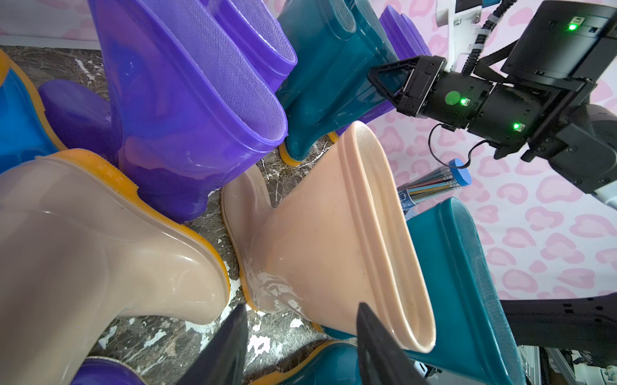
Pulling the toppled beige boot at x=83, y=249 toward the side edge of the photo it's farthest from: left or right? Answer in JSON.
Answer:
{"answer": "right"}
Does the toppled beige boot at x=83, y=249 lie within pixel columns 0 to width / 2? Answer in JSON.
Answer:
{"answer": "yes"}
